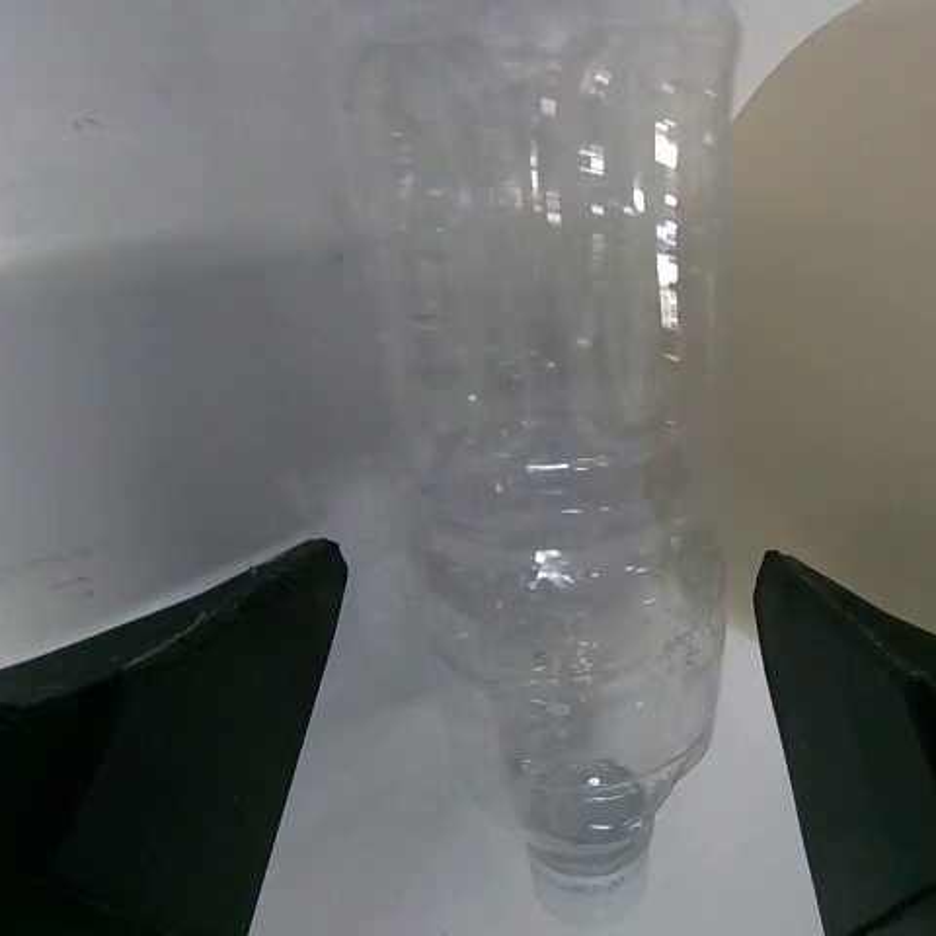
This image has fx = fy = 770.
In which direction and by how much should the end effector translate sideways to align with the white cap @ (587,901)? Report lengths in centimeters. Right by 1.0 centimeters.
What's the depth of the white cap @ (587,901) in this frame? Report lengths in centimeters. 23.9 centimeters.
